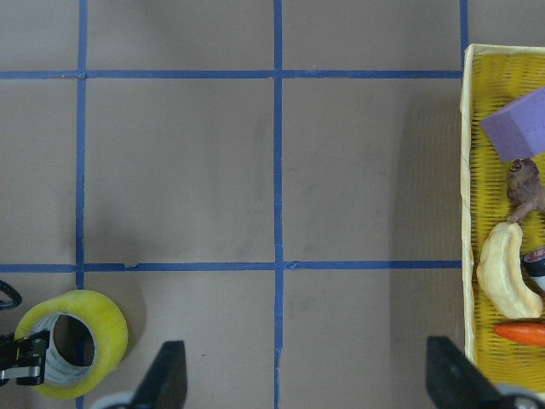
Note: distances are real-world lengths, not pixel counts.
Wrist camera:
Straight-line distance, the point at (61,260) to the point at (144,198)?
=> ~12.6 centimeters
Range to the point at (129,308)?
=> About 48.5 centimeters.
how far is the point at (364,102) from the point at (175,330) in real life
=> Around 36.5 centimeters, point to point.
